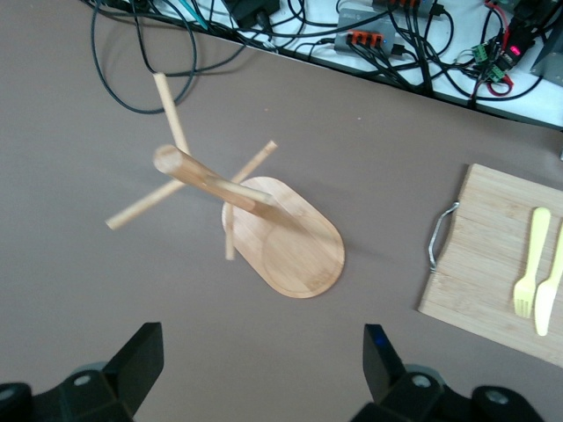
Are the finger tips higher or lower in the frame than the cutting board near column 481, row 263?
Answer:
Lower.
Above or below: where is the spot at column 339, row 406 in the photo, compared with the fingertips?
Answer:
Below.
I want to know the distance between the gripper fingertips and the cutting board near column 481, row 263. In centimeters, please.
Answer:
Approximately 44.5 centimetres.
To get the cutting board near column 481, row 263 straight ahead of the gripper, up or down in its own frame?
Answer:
Down.
